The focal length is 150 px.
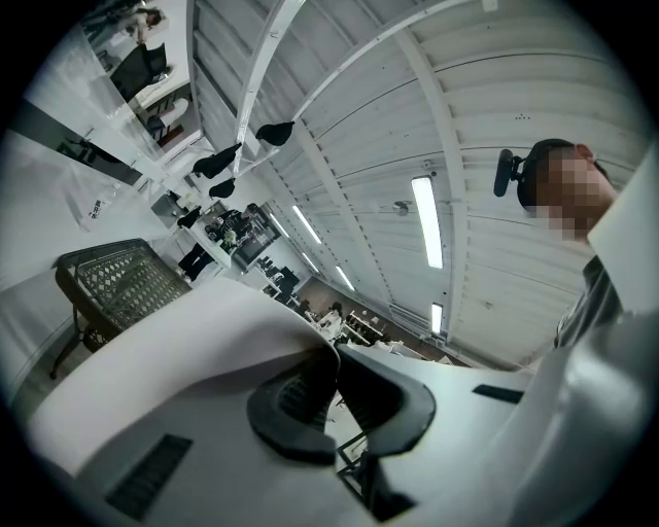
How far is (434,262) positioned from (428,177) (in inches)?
42.01

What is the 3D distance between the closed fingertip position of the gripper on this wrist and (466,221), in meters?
1.917

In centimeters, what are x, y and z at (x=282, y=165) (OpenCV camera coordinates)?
(-110.7, -228.3, 308.5)

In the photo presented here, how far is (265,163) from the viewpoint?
10.950 ft

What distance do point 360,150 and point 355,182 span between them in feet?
1.757

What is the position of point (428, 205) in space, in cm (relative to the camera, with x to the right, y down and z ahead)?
(94.6, -59.1, 132.0)

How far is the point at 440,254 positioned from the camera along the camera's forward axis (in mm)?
1623

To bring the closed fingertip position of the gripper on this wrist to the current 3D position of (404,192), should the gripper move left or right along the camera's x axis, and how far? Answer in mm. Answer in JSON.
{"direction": "right", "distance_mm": 930}

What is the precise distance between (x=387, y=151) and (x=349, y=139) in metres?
0.550

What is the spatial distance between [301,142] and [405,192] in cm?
183.0

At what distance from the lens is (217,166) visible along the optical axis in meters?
0.616

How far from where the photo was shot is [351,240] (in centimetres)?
329.6

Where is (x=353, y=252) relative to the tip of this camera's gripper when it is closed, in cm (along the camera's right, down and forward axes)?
(50.3, -35.7, 345.8)

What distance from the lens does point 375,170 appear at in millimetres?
1838

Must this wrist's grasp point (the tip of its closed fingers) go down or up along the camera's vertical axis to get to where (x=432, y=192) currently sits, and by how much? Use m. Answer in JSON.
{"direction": "up", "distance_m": 0.723}

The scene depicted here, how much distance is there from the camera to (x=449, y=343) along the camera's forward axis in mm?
3095

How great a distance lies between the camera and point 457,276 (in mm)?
1863

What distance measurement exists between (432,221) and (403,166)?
74.8 cm

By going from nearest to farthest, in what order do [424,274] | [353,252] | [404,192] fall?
[404,192] → [424,274] → [353,252]

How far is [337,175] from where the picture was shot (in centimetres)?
236.8

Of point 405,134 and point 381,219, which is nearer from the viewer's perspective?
point 405,134

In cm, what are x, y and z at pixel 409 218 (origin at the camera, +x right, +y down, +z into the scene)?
(109.5, -66.7, 201.9)

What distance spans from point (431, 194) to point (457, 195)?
289 millimetres

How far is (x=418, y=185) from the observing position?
1.256 meters

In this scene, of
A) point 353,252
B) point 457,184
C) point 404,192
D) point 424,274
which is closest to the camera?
point 457,184

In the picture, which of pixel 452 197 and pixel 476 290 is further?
pixel 476 290
